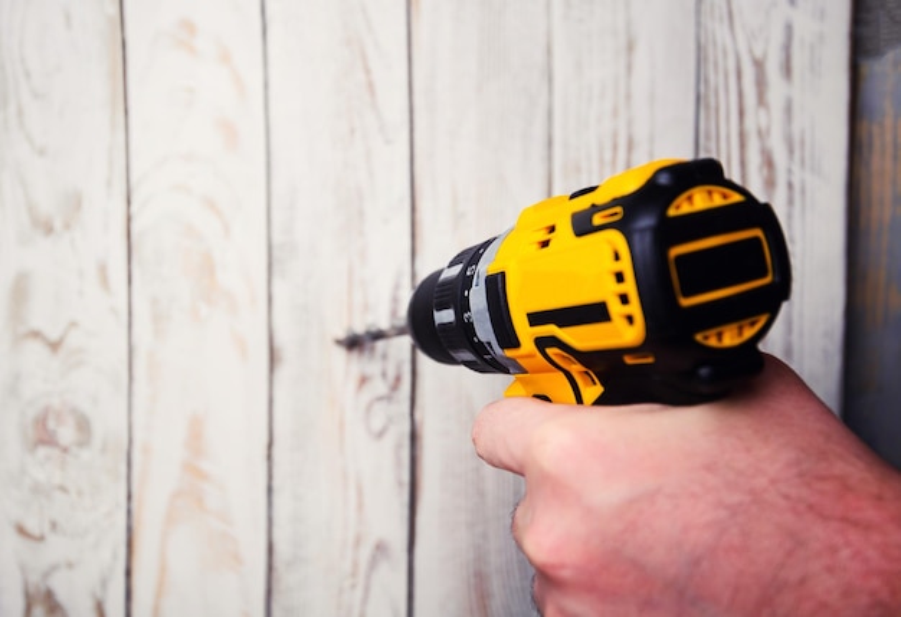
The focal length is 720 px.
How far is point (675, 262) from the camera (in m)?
0.20
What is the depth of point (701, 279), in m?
0.21
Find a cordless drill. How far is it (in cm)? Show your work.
Location: (616, 291)
Endpoints: (383, 331), (786, 259)
Size in pixels = √((786 − 383)² + (331 − 259)²) = 409 px
Physical size ≈ 12.3 cm
Depth = focal length × physical size / size in pixels = 720 × 12.3 / 409 = 21.7 cm
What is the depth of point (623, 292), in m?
0.21
